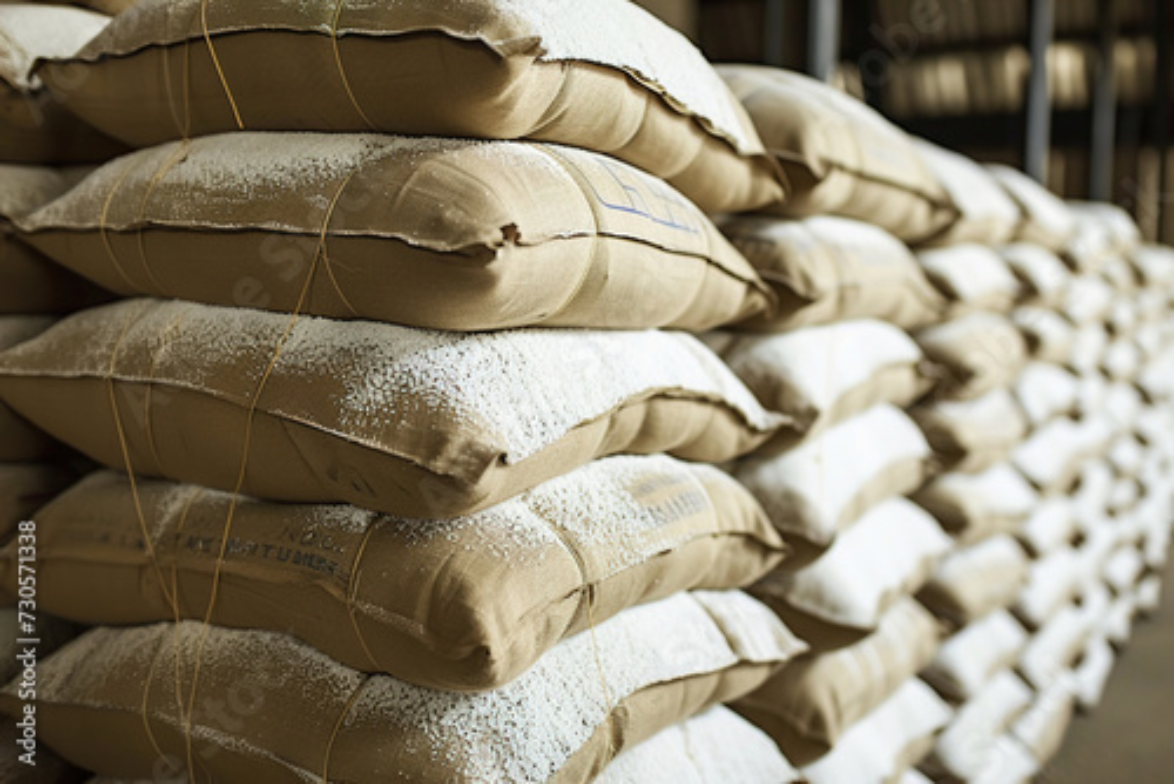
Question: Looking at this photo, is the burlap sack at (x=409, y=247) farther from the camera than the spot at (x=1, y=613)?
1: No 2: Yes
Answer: 1: No

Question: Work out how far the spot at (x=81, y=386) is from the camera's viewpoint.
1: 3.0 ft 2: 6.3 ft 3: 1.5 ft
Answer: 2: 6.3 ft

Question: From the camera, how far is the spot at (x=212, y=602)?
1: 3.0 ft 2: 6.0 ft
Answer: 2: 6.0 ft

